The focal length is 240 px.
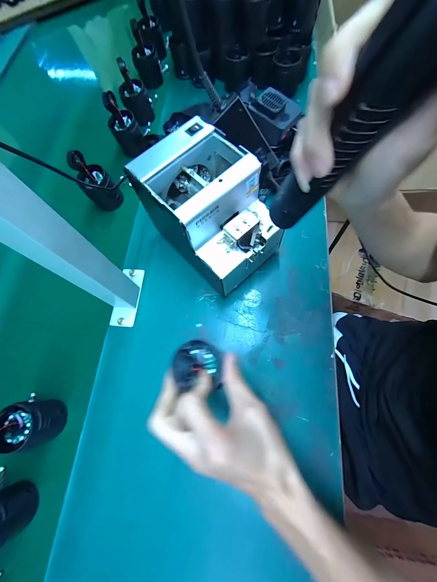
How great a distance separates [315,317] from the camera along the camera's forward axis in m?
0.363

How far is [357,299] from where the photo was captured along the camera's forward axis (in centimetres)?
71.0

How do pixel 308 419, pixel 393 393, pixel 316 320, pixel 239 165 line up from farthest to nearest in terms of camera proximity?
pixel 393 393, pixel 316 320, pixel 308 419, pixel 239 165

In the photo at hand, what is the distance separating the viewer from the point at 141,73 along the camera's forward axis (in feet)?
1.889

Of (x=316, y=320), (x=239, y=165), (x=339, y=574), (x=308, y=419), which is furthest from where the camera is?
(x=316, y=320)

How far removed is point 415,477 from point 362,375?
0.497ft

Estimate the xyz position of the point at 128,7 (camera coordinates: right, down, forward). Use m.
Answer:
(-0.298, -0.933, 0.795)

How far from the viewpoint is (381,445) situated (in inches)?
14.88

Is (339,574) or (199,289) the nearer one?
(339,574)

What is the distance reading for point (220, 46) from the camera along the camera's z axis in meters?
0.498

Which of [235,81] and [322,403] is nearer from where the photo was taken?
[322,403]

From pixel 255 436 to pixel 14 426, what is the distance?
12.14 inches

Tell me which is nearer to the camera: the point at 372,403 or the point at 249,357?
the point at 249,357

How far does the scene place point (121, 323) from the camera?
1.261ft

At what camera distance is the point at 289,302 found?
375 millimetres

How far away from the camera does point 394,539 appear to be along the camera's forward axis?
0.670 meters

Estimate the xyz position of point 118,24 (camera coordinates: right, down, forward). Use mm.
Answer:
(-341, -911, 824)

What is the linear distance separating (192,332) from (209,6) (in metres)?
0.599

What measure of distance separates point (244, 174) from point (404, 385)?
41.4cm

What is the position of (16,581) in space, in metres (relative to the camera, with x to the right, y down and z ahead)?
(-0.258, 0.371, 0.307)

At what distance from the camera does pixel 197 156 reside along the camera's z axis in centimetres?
32.6

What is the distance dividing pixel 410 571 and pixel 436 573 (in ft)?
0.204

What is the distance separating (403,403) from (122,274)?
1.569ft
